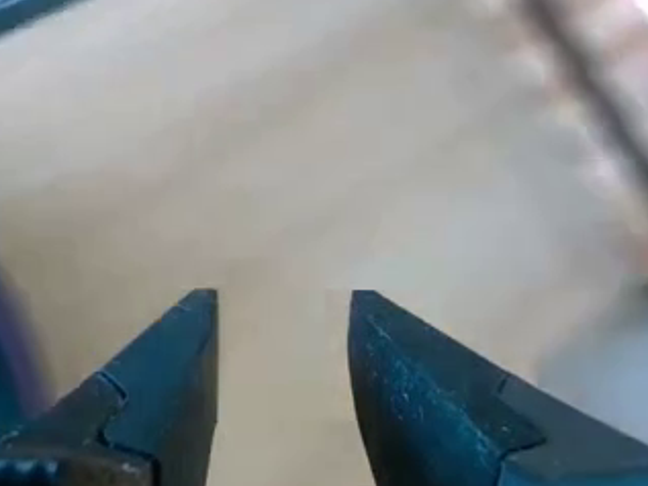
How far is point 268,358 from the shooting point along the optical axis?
0.730 ft

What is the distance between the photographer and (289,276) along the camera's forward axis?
0.228 metres

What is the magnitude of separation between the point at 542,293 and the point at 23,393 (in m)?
0.185

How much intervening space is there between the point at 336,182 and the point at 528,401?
170mm

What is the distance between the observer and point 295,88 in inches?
9.32

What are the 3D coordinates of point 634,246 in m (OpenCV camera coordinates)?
(0.119, 0.001, 0.274)

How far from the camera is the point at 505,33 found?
453 mm

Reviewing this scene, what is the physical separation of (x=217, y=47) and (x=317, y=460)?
0.145 metres

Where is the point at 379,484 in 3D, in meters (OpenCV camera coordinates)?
(0.007, 0.033, 0.094)

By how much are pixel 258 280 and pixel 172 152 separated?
0.172 ft

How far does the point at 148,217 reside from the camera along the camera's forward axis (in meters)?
0.214

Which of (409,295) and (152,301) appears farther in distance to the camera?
(409,295)

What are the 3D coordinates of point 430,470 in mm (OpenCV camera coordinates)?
(12, 25, 78)

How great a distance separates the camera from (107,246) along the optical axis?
0.208 m

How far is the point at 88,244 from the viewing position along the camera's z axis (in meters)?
0.206

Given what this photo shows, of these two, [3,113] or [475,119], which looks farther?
[475,119]

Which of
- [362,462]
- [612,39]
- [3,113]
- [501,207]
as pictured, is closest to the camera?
[3,113]

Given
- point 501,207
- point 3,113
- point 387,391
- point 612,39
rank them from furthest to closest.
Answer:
1. point 612,39
2. point 501,207
3. point 3,113
4. point 387,391

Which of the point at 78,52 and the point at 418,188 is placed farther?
the point at 418,188

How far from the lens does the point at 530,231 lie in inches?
10.29

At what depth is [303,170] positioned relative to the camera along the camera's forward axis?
0.768 ft

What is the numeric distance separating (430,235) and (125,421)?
195mm

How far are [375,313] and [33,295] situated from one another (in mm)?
142
